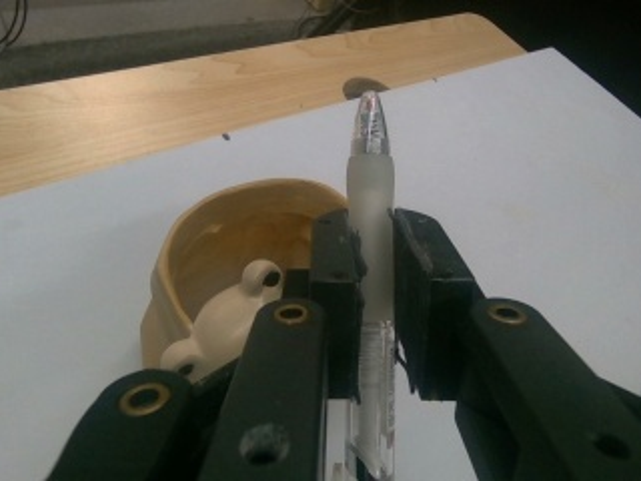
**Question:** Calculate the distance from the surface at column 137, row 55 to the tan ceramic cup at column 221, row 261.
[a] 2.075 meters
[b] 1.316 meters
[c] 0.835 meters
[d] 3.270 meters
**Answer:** b

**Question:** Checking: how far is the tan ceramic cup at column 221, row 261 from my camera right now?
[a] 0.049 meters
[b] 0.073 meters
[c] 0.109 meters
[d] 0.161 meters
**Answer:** d

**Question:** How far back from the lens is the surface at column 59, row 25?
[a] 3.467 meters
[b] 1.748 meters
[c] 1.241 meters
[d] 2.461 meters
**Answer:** c

